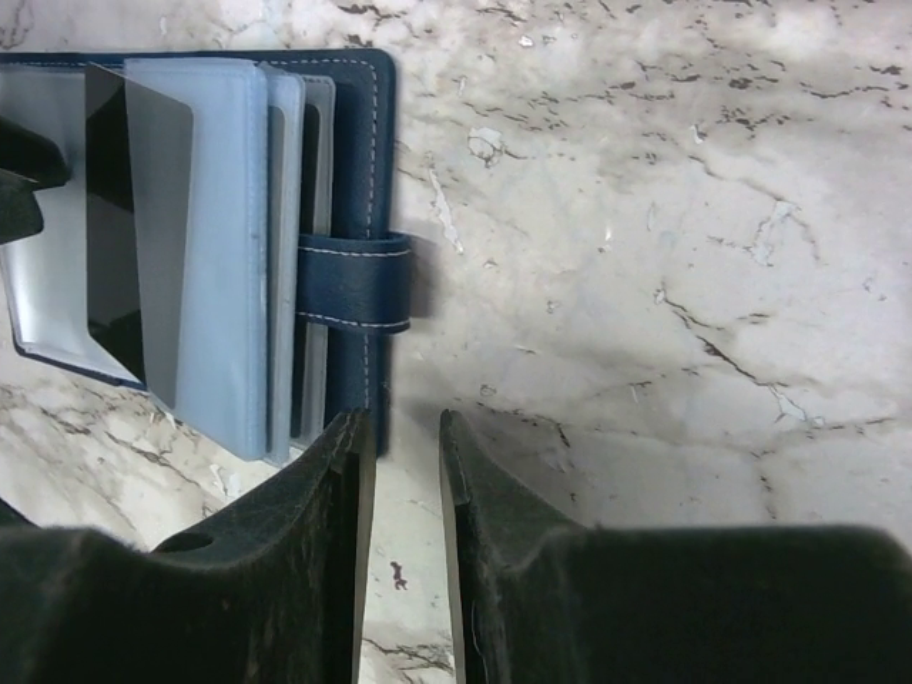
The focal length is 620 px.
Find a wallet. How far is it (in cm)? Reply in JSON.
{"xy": [207, 284], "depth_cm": 15.3}
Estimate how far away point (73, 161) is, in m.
0.19
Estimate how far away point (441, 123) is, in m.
0.14
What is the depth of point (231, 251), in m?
0.14
